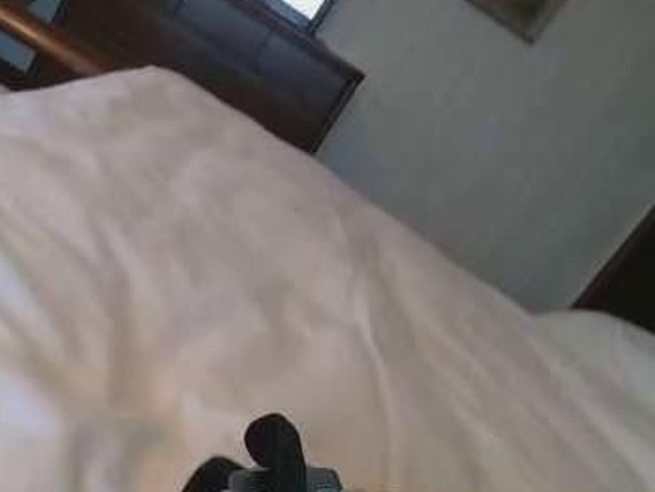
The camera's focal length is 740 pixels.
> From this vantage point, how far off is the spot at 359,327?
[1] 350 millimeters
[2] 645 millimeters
[2] 645 millimeters
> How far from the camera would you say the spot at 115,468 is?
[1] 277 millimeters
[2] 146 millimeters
[1] 277 millimeters
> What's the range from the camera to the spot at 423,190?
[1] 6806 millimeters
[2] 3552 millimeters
[2] 3552 millimeters
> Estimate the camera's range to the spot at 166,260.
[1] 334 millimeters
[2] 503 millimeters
[2] 503 millimeters
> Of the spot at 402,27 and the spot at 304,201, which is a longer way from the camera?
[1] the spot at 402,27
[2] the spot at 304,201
[1] the spot at 402,27
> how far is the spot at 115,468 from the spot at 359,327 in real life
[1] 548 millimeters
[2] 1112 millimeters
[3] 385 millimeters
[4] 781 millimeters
[3] 385 millimeters
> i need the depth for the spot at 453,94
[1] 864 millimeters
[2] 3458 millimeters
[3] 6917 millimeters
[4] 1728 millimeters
[2] 3458 millimeters
